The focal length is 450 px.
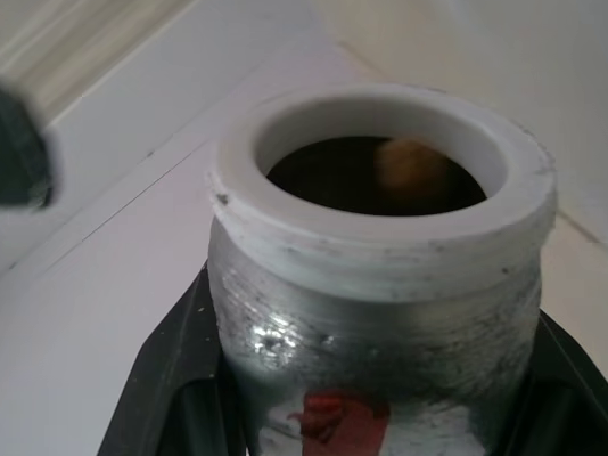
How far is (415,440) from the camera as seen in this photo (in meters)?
0.059

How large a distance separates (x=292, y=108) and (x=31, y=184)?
0.195 ft

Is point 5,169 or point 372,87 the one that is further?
point 5,169

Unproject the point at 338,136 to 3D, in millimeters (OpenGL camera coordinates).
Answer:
(5, 14, -66)

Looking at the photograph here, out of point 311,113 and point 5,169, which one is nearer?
point 311,113

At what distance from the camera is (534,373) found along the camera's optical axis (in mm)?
62

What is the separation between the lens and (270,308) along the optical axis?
0.179ft

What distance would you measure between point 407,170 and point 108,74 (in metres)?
0.764

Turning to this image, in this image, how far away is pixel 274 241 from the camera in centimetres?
5.1

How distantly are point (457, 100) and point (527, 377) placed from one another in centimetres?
4.0

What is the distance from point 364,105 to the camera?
0.211 ft

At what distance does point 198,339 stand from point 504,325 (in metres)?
0.041

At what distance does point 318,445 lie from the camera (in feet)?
0.198

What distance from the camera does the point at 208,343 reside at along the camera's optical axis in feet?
0.209

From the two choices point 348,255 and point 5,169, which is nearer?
point 348,255

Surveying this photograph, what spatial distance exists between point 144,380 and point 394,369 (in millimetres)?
33

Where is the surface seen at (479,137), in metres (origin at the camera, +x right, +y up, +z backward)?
(0.024, 0.012, -0.061)

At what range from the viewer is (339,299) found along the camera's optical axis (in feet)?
0.169

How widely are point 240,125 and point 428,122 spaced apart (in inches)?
1.04

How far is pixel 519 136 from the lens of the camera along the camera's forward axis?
0.196 feet

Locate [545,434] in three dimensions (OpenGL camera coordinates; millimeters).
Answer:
(34, -29, -62)
